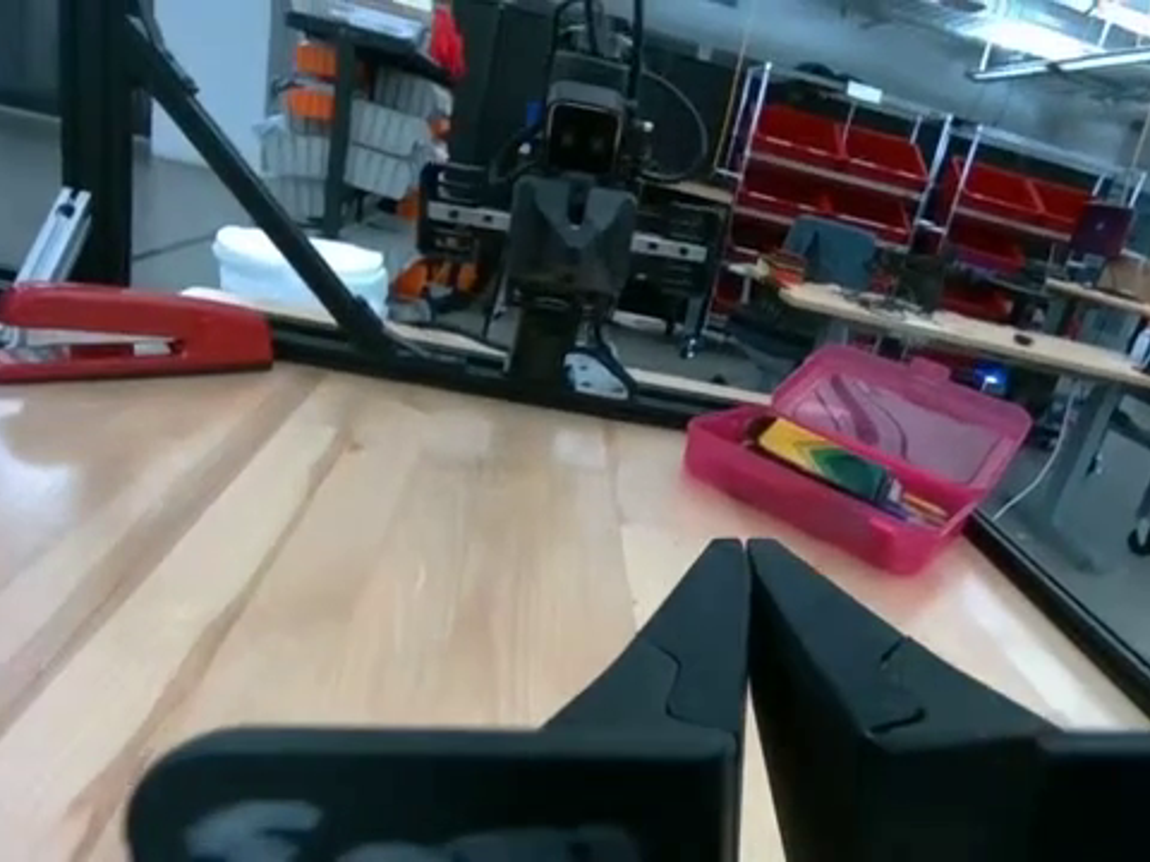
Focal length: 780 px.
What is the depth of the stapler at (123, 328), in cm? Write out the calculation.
Real size ≈ 6.0 cm
Edge pixels: (123, 290), (123, 377)
Apparent size = 377 − 290 = 87 px
Distance from the camera = focal length × real size / apparent size = 780 × 6.0 / 87 = 53.8 cm
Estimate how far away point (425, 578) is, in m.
0.406
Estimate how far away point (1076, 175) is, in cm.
460.8
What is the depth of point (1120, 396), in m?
2.986
